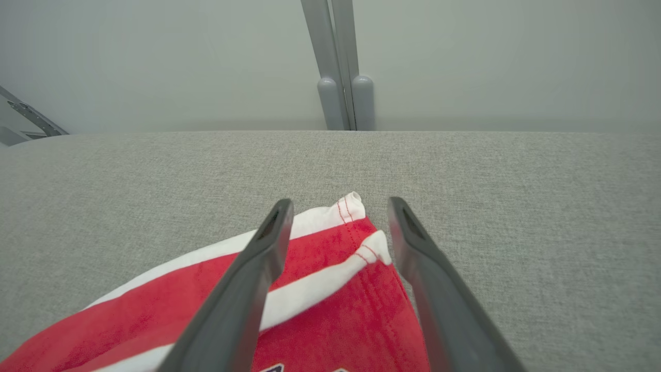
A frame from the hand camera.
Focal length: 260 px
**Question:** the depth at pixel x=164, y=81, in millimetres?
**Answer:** Somewhere near 569 mm.

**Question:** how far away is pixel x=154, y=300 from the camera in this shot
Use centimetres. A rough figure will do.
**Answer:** It's 16 cm away.

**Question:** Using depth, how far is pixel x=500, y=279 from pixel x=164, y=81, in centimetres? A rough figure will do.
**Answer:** About 69 cm apart.

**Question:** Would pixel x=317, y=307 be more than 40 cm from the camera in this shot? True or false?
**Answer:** False.

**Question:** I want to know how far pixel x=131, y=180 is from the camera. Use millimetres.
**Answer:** Close to 240 mm.

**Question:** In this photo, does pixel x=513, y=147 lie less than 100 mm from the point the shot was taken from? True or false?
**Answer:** False.

